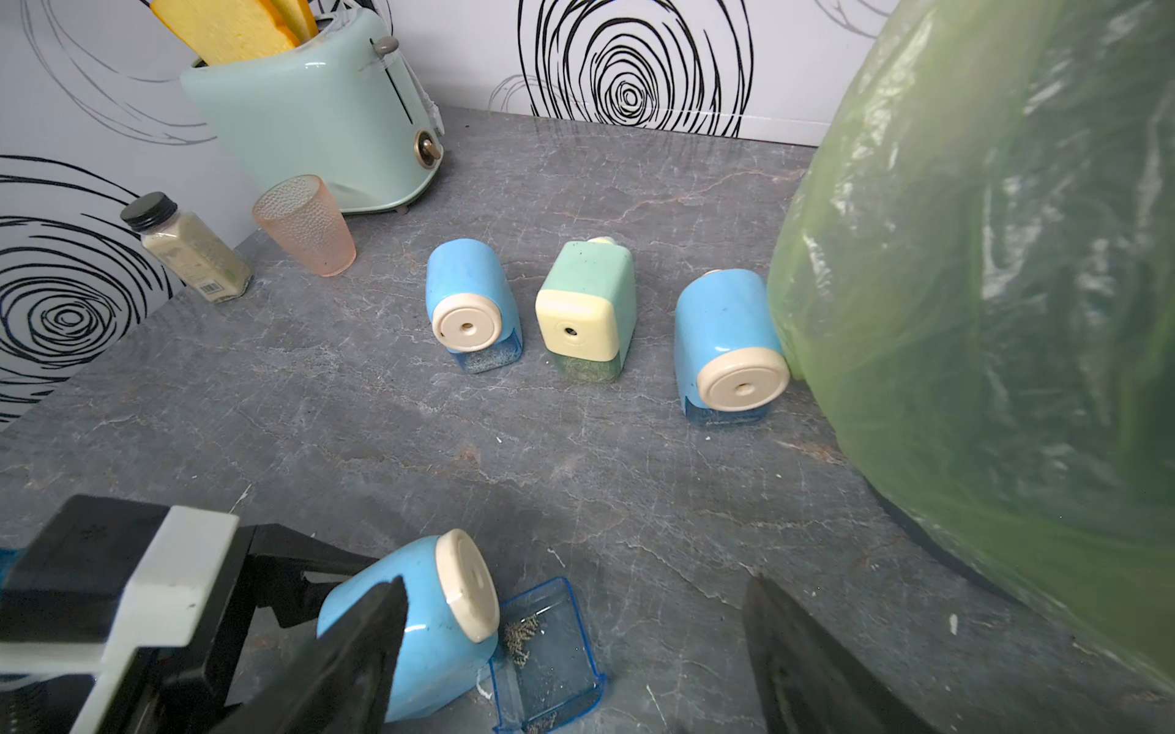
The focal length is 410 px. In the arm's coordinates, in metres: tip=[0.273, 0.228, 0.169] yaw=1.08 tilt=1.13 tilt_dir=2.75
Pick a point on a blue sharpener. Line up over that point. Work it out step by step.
Blue sharpener: at (420, 629)
Where the gripper would land: (640, 659)
Gap right in the image ~ -0.083 m
Gap up in the image ~ 0.004 m
Image right, in the arm's axes = (cos(yaw), sin(yaw)) = (cos(1.08), sin(1.08)) = (0.471, 0.882)
Image up, in the arm's axes = (-sin(yaw), cos(yaw)) = (-0.882, 0.471)
Move = gap right * image right + gap up * image up = -0.083 * (0.471, 0.882) + 0.004 * (-0.882, 0.471) = (-0.043, -0.071) m
New position = tip + move = (0.273, 0.228) + (-0.043, -0.071) = (0.230, 0.157) m
Length of the move = sqrt((-0.043)**2 + (-0.071)**2) = 0.083 m
Lined up before the move (within 0.02 m)? 0.083 >= 0.02, so no
